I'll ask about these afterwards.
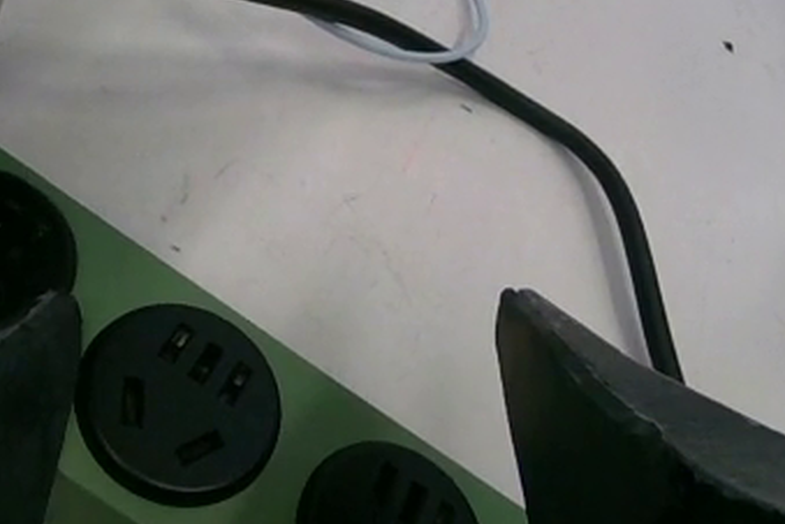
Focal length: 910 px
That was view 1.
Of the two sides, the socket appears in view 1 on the left.
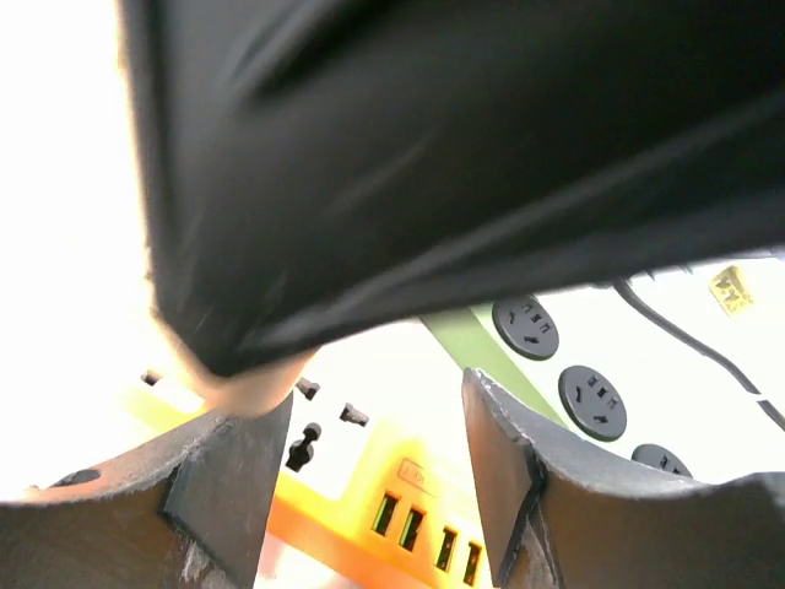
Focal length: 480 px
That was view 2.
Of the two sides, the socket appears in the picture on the right.
